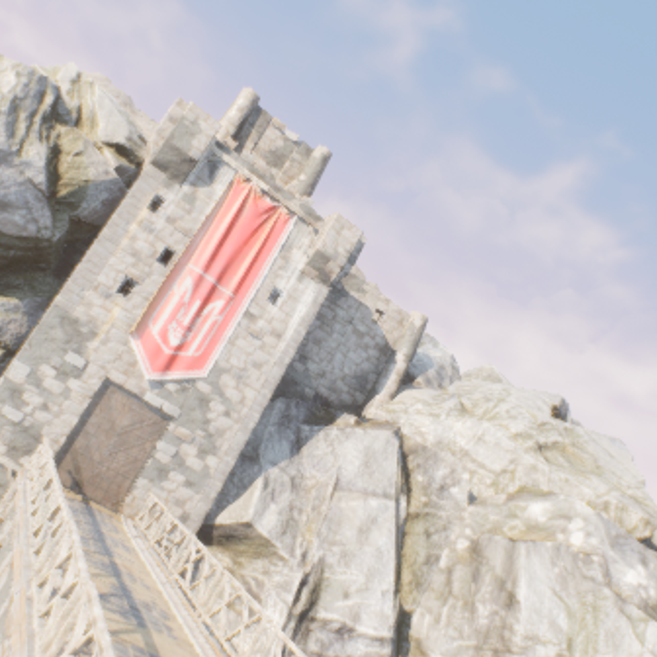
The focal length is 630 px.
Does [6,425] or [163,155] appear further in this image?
[163,155]

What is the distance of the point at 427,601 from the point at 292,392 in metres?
10.3

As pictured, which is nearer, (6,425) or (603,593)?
(6,425)

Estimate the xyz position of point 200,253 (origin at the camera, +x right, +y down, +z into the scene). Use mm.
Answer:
(-5083, -2996, 24250)

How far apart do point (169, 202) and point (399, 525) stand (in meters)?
16.1

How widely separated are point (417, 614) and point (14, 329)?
18.8m

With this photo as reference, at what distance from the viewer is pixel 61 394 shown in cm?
2202

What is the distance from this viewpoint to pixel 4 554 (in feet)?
51.1

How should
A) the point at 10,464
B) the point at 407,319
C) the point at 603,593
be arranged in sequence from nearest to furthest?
the point at 10,464 → the point at 603,593 → the point at 407,319

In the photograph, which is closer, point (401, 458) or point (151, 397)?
point (151, 397)

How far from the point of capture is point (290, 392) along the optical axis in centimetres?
2923

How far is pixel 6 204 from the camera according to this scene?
22058 mm

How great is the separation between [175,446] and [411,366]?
45.6ft

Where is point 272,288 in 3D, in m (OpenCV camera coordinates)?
(-2.37, -1.71, 25.80)

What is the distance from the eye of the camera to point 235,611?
23.5m

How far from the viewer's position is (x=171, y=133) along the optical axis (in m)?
23.6

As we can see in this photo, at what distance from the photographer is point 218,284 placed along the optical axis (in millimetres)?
24605

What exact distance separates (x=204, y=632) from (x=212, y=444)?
10999 millimetres

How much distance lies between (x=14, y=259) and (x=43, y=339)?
12.6 ft

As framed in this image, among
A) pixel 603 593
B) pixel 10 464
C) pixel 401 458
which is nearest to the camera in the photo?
pixel 10 464

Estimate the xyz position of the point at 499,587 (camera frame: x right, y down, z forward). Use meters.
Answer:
(6.29, 9.59, 24.12)

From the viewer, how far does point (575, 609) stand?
23017 millimetres

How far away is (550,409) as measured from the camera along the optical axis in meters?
34.3
